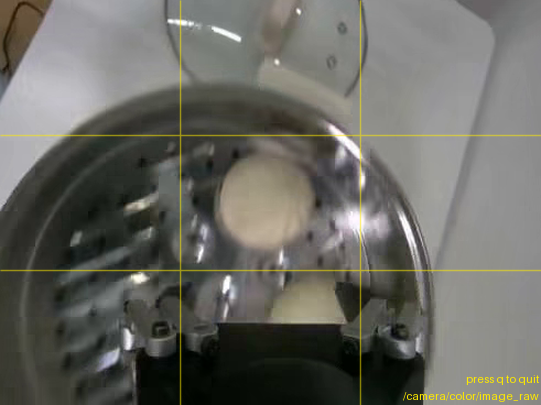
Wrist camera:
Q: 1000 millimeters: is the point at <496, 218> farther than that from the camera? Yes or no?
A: no
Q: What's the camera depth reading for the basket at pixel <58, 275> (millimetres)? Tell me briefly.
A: 253 millimeters or so.
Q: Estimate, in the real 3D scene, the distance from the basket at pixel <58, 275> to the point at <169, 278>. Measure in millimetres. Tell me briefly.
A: About 79 millimeters.
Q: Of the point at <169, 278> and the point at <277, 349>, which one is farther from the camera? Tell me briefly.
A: The more distant is the point at <169, 278>.
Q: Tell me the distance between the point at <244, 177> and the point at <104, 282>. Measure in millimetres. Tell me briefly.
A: It's about 132 millimeters.
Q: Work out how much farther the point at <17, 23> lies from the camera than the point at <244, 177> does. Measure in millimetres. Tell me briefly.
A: Around 797 millimeters deeper.
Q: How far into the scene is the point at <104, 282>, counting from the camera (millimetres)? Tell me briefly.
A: About 263 millimeters.
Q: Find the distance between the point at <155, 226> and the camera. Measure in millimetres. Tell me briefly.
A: Its depth is about 279 millimeters.
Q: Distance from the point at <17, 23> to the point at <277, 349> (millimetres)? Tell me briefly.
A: About 1373 millimeters.
